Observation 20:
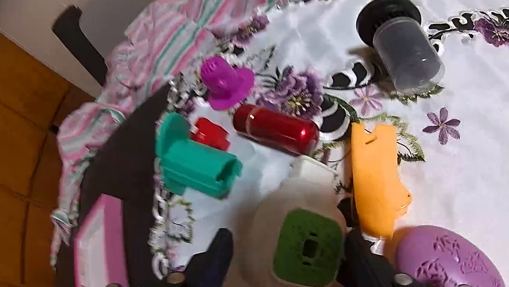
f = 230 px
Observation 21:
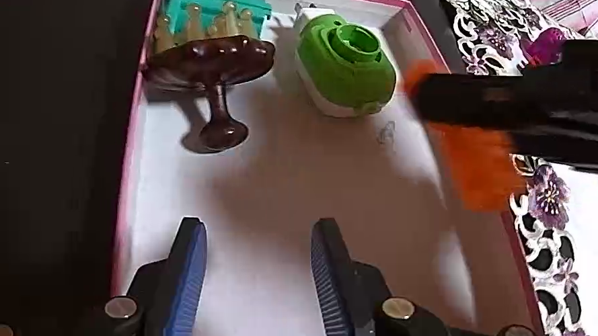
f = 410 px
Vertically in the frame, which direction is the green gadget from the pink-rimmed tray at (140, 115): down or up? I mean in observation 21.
Up.
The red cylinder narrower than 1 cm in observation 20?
No.
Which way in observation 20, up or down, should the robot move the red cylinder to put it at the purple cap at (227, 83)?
Up.
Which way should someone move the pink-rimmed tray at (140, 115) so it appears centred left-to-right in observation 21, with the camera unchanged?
Right.
